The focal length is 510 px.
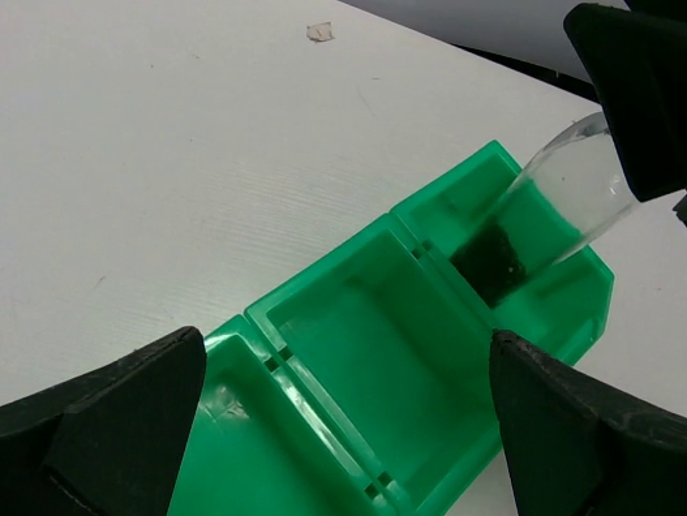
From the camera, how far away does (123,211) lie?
0.380 m

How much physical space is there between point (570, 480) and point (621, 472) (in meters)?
0.020

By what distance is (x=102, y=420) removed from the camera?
3.65 inches

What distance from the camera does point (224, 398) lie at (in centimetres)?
34.2

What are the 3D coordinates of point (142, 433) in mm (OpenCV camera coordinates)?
(-43, 37, 109)

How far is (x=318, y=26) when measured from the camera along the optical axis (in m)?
0.502

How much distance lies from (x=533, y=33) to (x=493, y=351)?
0.525 meters

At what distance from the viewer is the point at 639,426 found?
7.4cm

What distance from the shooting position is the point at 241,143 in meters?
0.429

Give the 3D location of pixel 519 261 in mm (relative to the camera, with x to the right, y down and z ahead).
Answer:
(122, 2, 351)

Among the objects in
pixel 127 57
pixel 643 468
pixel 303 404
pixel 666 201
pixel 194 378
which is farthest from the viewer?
pixel 666 201

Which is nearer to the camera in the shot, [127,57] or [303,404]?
[303,404]

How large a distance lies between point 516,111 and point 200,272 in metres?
0.363

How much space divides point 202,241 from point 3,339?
0.141 meters

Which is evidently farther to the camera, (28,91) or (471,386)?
(28,91)

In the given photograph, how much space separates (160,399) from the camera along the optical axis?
0.118 meters

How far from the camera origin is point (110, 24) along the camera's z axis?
0.440 metres

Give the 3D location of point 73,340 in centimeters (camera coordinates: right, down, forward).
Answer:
(-17.6, 5.4, 33.6)

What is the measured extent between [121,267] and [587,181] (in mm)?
304

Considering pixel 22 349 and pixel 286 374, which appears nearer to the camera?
pixel 286 374

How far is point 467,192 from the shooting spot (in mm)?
394

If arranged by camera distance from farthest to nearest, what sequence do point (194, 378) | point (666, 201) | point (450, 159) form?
point (666, 201) → point (450, 159) → point (194, 378)

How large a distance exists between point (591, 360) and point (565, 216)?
0.201 meters
